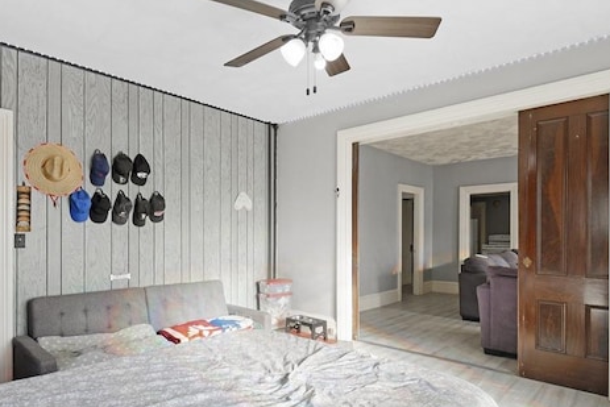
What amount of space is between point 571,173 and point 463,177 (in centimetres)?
504

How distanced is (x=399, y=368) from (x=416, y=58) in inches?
96.4

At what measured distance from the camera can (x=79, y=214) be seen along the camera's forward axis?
320 centimetres

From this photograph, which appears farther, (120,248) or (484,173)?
(484,173)

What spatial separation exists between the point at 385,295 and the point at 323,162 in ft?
10.1

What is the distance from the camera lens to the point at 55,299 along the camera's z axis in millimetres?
2930

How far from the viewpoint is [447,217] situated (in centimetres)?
822

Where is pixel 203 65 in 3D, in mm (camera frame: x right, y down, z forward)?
(-856, -1147, 3278)

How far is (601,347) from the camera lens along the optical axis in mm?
2957

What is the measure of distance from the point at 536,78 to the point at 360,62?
4.68 ft

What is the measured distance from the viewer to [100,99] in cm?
343

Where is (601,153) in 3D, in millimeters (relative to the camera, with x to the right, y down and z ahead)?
(2239, -368, 3029)

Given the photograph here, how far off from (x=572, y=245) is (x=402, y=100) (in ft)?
6.54

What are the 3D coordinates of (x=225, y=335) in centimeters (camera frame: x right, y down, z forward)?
(-52, 87, 246)

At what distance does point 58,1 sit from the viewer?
238 centimetres

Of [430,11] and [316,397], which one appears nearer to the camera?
[316,397]

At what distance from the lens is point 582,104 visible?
123 inches

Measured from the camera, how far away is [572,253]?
311cm

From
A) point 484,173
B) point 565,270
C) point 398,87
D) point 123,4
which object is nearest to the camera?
point 123,4

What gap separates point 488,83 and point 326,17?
6.95ft

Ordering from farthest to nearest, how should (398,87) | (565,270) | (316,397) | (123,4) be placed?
(398,87), (565,270), (123,4), (316,397)

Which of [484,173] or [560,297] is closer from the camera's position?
[560,297]

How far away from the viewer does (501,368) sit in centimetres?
351
